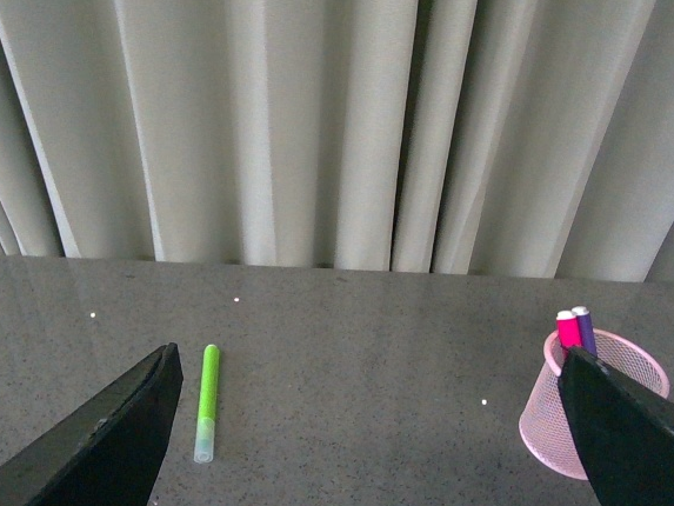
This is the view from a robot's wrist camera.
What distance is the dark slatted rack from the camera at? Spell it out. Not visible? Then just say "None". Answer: None
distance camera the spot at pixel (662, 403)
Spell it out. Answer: Eight centimetres
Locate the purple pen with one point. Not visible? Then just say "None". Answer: (582, 326)
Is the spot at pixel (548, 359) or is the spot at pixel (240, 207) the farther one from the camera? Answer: The spot at pixel (240, 207)
